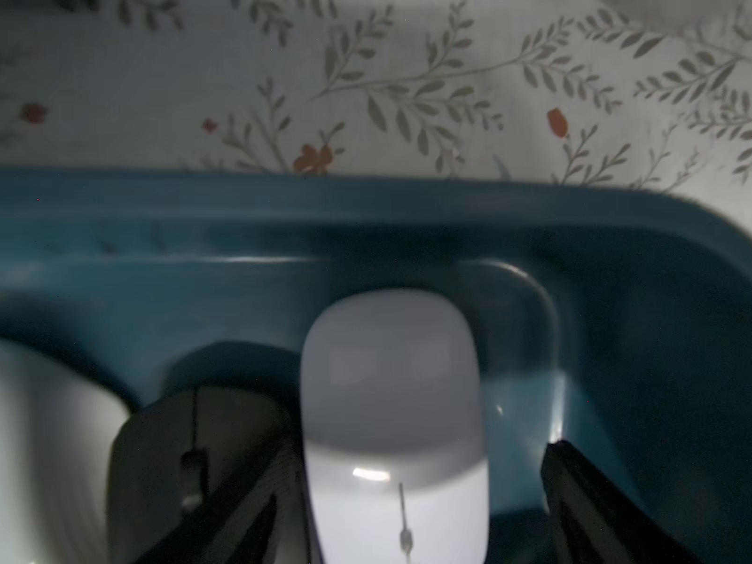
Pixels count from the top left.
Q1. vertical offset, wrist-cam image, gripper line to the black mouse located at (180,428)
Report lengths in metres.
A1. 0.011 m up in the tool frame.

Q2. Would you say the black mouse located at (180,428) is left or right of the gripper?
A2. For the black mouse located at (180,428), it's left.

